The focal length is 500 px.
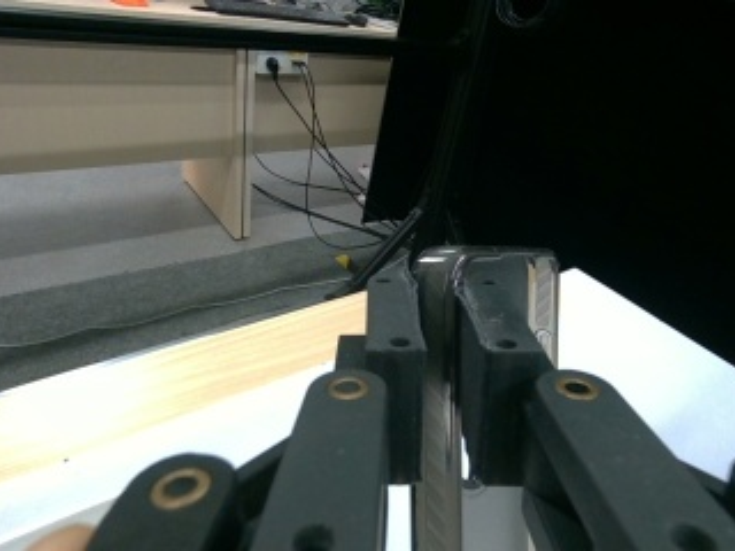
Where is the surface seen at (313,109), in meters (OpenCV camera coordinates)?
(-0.177, -0.551, 1.660)

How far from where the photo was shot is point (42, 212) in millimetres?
1856

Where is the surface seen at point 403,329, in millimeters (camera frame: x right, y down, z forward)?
(6, 9, 86)

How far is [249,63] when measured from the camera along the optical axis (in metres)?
1.506

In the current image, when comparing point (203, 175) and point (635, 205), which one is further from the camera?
point (203, 175)

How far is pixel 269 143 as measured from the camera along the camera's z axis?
171.5cm

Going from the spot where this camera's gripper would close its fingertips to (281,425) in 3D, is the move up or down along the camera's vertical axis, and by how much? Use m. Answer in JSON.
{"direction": "down", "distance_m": 0.108}

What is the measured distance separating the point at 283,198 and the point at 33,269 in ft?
3.166

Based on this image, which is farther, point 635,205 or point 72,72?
point 72,72

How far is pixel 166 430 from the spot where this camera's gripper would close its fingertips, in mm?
320

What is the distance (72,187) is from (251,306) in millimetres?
1049

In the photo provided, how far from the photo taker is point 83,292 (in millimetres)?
1508

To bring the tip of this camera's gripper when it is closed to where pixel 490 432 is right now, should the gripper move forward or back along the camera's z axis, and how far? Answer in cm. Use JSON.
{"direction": "back", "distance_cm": 3.2}

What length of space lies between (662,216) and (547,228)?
0.304 m

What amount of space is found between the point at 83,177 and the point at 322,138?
1073 mm

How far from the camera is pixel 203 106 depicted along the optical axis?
5.060 feet

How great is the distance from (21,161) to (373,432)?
164.8 centimetres

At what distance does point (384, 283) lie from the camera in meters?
0.114

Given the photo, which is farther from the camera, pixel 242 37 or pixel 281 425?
pixel 242 37

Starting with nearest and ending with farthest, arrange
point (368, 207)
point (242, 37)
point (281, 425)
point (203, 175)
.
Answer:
point (281, 425), point (242, 37), point (368, 207), point (203, 175)

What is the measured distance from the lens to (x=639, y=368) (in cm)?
50.4

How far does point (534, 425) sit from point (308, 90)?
1.683 m

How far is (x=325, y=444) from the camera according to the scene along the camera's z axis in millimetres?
61

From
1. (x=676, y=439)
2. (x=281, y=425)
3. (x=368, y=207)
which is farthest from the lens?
(x=368, y=207)

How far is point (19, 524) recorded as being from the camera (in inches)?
11.75

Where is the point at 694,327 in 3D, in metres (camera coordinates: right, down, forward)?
(0.710, 0.112, 1.045)

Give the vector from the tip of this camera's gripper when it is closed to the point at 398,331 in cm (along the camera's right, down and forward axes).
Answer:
(-0.9, 0.2, -2.7)
